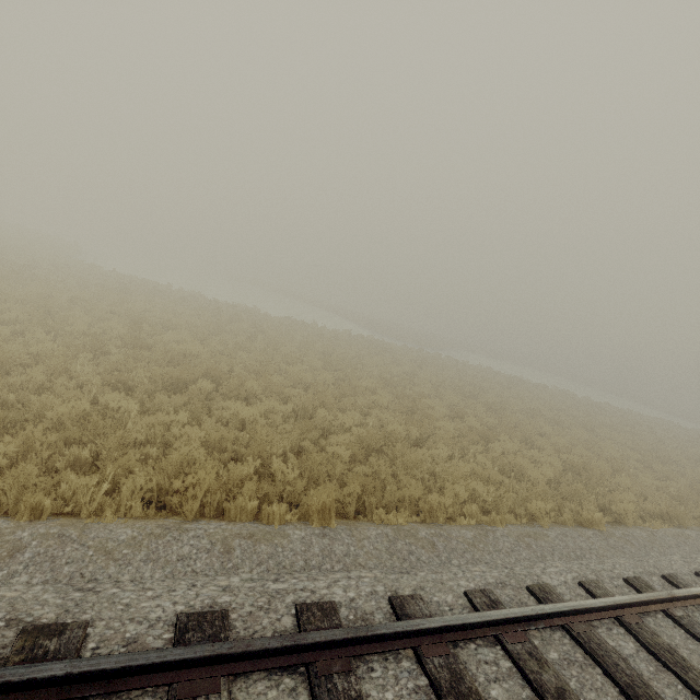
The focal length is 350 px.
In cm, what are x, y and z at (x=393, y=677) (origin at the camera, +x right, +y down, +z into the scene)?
(38, 292, 312)

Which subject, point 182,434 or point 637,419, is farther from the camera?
point 637,419

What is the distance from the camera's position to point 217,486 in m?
5.43

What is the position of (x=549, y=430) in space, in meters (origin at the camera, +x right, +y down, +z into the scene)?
(8.55, 3.44, 14.98)

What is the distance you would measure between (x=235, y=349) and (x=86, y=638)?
11.4 m

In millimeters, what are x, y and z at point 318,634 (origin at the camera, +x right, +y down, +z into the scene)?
(-272, 2490, 3059)

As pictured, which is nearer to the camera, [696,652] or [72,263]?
[696,652]

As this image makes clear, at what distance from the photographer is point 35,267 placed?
19.4m

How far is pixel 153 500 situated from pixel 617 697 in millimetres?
6011

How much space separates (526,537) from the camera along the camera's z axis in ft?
20.5

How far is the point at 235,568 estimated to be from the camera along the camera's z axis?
3.94 m

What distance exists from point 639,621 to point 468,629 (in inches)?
110

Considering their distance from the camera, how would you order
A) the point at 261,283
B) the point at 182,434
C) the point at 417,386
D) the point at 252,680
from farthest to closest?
the point at 261,283 → the point at 417,386 → the point at 182,434 → the point at 252,680

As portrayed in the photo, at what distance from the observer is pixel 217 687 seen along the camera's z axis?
262 cm

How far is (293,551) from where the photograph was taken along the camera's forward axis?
173 inches

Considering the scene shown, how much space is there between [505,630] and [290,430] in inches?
215

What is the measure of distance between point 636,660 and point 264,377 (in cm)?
937

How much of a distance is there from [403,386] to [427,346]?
26.7 m

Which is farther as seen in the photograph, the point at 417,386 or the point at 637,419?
the point at 637,419

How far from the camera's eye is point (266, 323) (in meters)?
21.7

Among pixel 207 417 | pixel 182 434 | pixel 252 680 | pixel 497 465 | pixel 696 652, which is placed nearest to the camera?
pixel 252 680

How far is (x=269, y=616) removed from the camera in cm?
334
